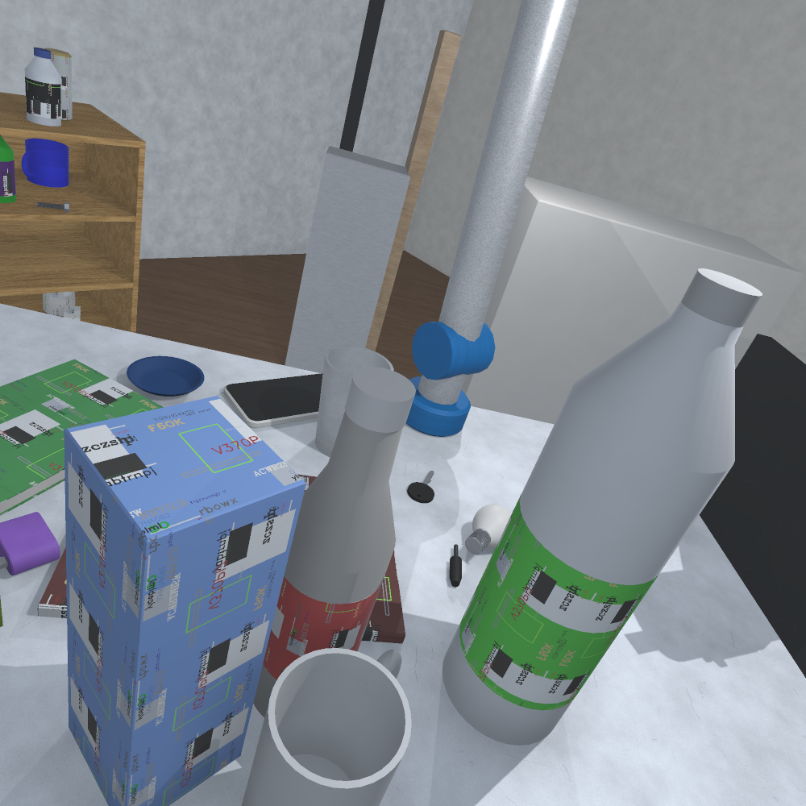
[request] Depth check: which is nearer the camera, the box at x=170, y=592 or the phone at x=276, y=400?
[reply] The box.
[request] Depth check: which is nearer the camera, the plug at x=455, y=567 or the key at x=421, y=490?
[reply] The plug.
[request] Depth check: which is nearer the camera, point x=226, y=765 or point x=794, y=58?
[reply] Point x=226, y=765.
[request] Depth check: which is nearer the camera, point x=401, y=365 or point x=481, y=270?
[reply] Point x=481, y=270.
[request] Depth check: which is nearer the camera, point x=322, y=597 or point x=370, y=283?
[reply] Point x=322, y=597.
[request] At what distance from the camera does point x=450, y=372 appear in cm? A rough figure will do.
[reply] 65 cm.
